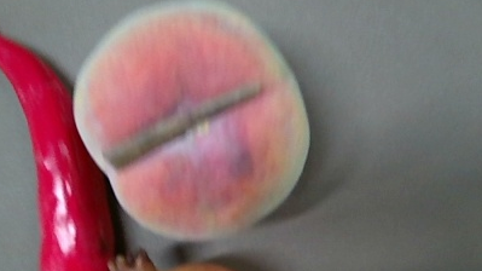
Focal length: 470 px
Question: Assuming the camera doesn't move, which way should the chili be pushed sideways so it sits in the horizontal centre of the image?
Answer: right

Question: State whether the chili lies to the right or left of the peach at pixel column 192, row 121 as seen in the image.
Answer: left

Question: Would a finger opening of 100mm be wide enough for the peach? Return a boolean.
Answer: true

Question: In the camera image, is the chili up or down from the peach?
Answer: down

